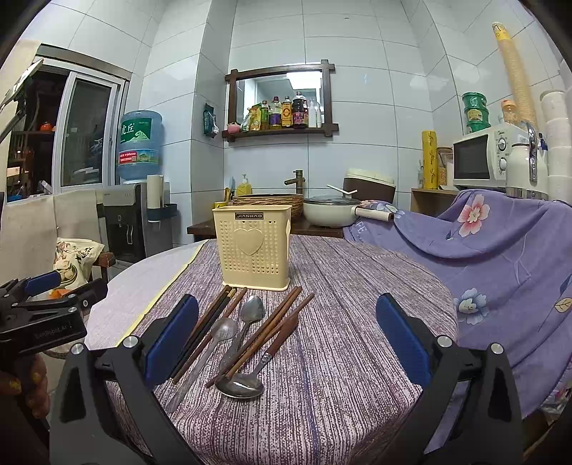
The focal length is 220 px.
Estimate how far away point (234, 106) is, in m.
1.356
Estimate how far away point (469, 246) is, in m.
0.525
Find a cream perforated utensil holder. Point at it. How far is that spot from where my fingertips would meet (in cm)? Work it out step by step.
Where the fingertips would meet: at (287, 291), depth ≈ 12.9 cm
Cream perforated utensil holder: at (253, 234), depth ≈ 39.0 cm
Ahead = object depth - fingertip depth = 39.0 - 12.9 = 26.1 cm
Right of the fingertips ≈ -5.9 cm
Down from the fingertips ≈ -2.9 cm
Straight-line distance = sqrt(ahead^2 + right^2 + down^2) = sqrt(26.1^2 + (-5.9)^2 + (-2.9)^2) = 26.9 cm
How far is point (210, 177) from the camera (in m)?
1.311
